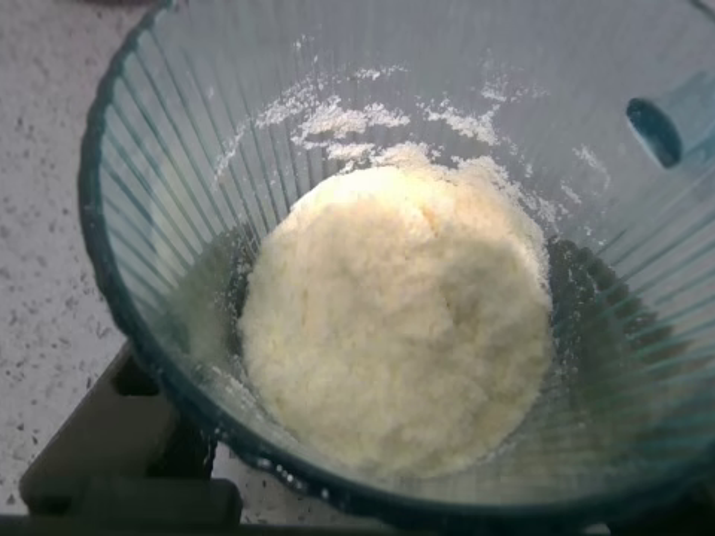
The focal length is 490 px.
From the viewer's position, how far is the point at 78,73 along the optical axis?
0.216 m

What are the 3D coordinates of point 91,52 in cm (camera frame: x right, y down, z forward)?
(-12.3, -9.9, 22.2)

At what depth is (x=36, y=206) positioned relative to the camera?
0.185 metres

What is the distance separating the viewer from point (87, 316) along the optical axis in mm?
165

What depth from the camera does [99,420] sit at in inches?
2.93

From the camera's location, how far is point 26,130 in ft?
0.659

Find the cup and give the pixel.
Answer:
(179, 177)

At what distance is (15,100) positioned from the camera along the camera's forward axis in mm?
208

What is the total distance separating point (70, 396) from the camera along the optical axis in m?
0.153

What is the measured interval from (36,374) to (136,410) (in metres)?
0.106

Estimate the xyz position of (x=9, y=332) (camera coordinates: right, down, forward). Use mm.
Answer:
(-118, 22, 162)

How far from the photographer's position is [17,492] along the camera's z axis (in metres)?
0.140

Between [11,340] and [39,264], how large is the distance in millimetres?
29
